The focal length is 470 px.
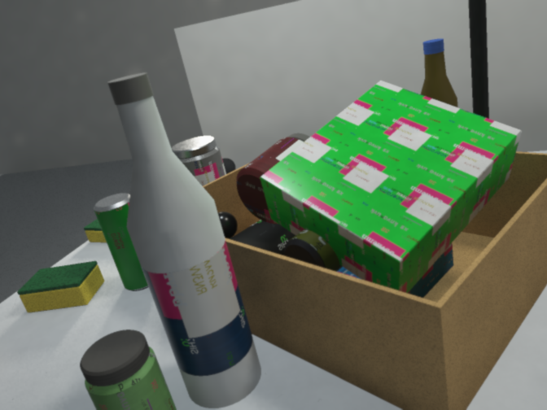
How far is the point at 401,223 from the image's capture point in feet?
1.300

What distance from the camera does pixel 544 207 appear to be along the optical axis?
0.450 m

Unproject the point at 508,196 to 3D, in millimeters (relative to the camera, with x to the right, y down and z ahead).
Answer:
(283, -10, 560)

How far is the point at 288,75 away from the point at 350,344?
829 mm

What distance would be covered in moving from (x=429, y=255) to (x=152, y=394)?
10.56 inches

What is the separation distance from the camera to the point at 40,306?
666 millimetres

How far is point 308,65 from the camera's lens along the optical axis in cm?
108.4

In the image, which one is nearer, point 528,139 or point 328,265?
point 328,265

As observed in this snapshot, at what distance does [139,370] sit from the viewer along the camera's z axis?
1.267 feet

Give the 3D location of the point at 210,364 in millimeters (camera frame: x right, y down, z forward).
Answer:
(-56, 142, 415)

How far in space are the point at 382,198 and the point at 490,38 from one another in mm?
690

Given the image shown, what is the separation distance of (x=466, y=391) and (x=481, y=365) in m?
0.029

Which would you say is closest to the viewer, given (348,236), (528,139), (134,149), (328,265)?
(134,149)

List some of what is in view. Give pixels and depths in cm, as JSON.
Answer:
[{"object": "bottle", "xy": [185, 258], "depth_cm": 37.5}, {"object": "can", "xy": [120, 240], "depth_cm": 63.2}, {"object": "sponge", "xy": [61, 287], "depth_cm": 65.0}, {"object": "box", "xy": [391, 181], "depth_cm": 43.0}]

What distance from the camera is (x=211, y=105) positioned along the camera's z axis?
1225mm

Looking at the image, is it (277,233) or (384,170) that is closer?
(384,170)

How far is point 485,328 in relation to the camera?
1.257 feet

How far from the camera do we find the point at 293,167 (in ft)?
1.527
